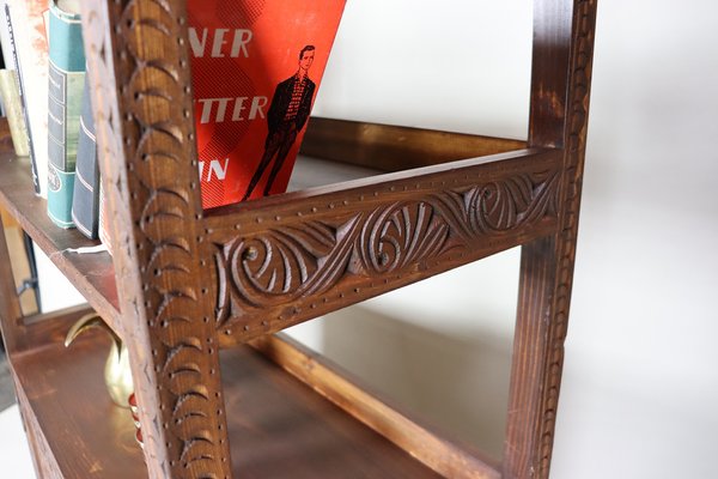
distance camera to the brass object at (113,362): 1.133 m
